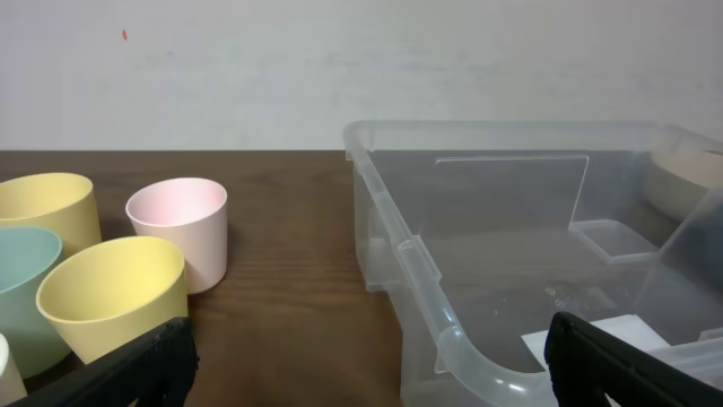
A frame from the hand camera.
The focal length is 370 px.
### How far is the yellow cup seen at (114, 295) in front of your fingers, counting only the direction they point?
13.5 centimetres.

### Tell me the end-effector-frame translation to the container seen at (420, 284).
Right by 2.7 centimetres; down by 3.6 centimetres; forward by 6.6 centimetres.

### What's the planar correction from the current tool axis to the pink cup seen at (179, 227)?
Left by 14.0 centimetres; down by 6.6 centimetres.

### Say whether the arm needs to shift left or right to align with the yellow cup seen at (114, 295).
Left.

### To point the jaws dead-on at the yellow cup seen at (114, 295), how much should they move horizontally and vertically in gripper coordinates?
Left by 18.0 centimetres; down by 10.2 centimetres.

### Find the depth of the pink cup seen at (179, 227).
27.7 centimetres.

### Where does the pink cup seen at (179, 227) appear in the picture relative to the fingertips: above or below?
Above.

